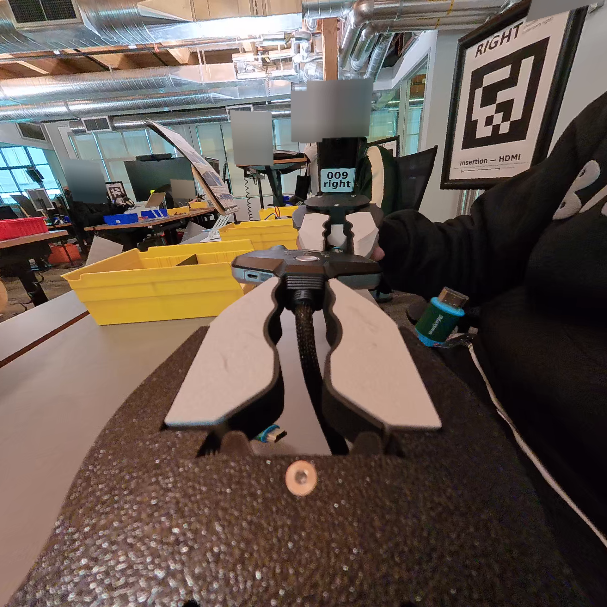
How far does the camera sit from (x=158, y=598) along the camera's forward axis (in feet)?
0.12

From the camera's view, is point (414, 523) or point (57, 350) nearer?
point (414, 523)

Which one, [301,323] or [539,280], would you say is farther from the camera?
[539,280]

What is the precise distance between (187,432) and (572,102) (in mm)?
3662

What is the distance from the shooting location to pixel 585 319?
0.24 meters

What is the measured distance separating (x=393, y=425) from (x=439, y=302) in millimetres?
144

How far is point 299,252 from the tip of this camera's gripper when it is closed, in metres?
0.04

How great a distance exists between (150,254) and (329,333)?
2.126 feet

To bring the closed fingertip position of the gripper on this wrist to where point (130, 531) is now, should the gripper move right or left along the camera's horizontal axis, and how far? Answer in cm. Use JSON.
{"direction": "left", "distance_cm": 2.8}

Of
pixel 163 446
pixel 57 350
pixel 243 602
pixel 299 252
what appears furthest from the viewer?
pixel 57 350

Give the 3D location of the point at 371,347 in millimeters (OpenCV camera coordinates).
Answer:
(23, 15, 84)

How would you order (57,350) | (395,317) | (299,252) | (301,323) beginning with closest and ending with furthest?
(301,323), (299,252), (57,350), (395,317)

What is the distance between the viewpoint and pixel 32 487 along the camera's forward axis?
0.21 metres

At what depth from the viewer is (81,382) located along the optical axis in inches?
12.80

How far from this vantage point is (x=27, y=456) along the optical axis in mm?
233

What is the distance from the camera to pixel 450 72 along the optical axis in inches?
123.73

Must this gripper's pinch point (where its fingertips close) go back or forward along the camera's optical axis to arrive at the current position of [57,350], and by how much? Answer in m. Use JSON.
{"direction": "forward", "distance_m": 0.262}

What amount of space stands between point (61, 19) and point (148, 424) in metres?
4.43

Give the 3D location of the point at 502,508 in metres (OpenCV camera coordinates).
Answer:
(0.038, 0.039, 0.048)

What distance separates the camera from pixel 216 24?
2.71 metres

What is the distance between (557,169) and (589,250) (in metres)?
0.13

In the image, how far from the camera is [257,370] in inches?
3.00

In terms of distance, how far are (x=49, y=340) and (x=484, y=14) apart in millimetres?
4486

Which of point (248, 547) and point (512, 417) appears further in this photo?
point (512, 417)

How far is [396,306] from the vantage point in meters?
1.33

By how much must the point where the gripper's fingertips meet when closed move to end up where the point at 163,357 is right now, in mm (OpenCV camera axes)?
(-200, 87, 221)

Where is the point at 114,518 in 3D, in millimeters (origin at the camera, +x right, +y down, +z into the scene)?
(-34, 38, 45)
